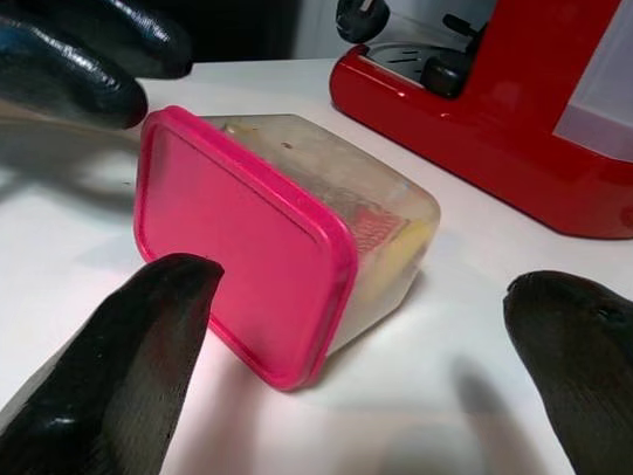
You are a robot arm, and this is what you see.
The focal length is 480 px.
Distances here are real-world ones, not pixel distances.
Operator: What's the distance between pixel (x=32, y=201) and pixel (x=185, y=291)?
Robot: Roughly 6.3 inches
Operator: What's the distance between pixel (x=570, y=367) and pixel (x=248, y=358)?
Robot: Roughly 4.0 inches
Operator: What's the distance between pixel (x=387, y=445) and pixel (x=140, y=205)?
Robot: Roughly 4.6 inches
